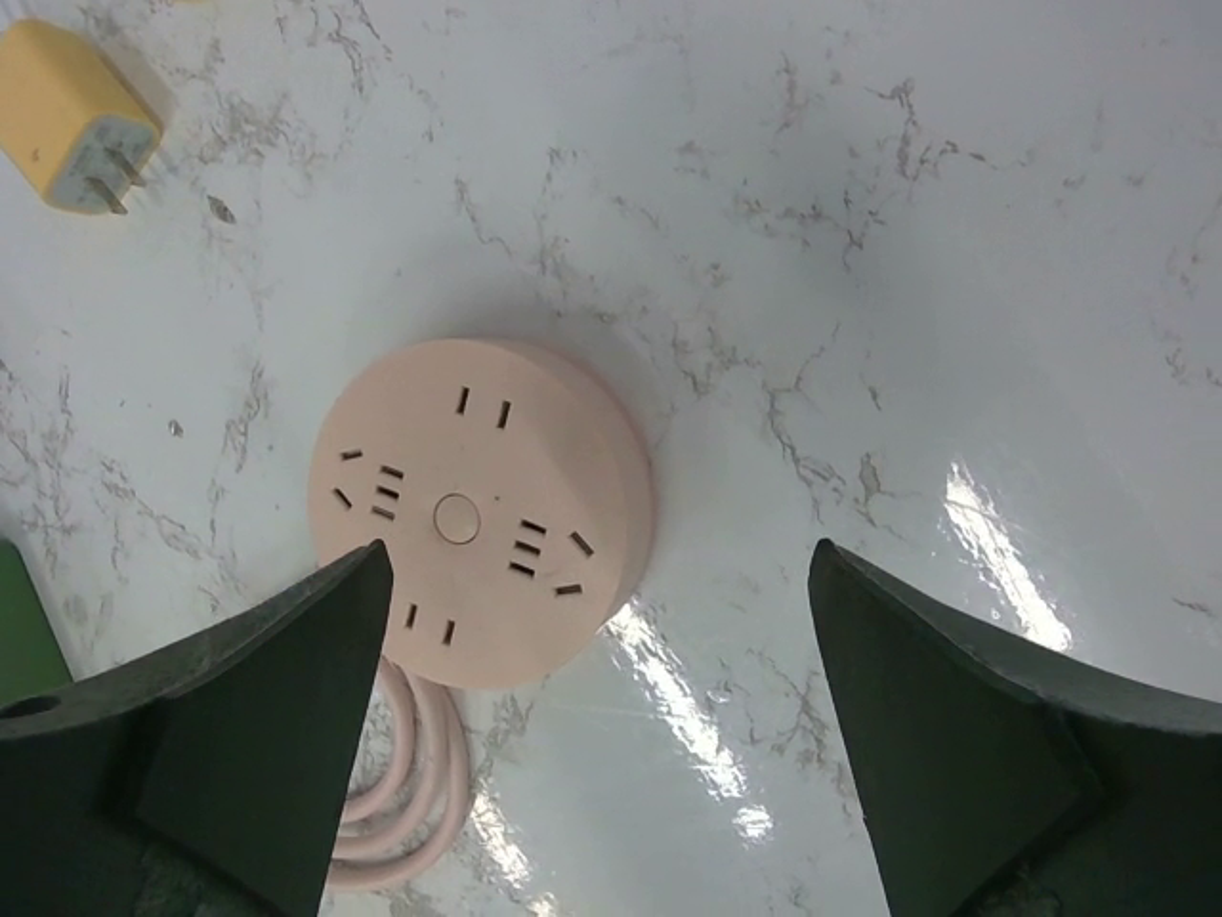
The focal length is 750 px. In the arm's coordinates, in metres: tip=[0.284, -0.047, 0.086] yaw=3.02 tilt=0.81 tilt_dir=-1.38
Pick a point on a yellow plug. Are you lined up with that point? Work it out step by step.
Yellow plug: pixel (79, 134)
Going straight down, the gripper lands at: (678, 506)
Gap right in the picture ~ -0.185 m
Gap up in the picture ~ 0.116 m
Picture right, in the arm's axes = (cos(yaw), sin(yaw)) = (cos(3.02), sin(3.02)) = (-0.993, 0.121)
Picture up, in the arm's axes = (-sin(yaw), cos(yaw)) = (-0.121, -0.993)
Move = gap right * picture right + gap up * picture up = -0.185 * (-0.993, 0.121) + 0.116 * (-0.121, -0.993) = (0.170, -0.138) m
Goal = tip + move = (0.284, -0.047) + (0.170, -0.138) = (0.454, -0.185) m
Length of the move = sqrt(0.170**2 + (-0.138)**2) = 0.219 m
Lined up (within 0.02 m)? 0.219 >= 0.02, so no
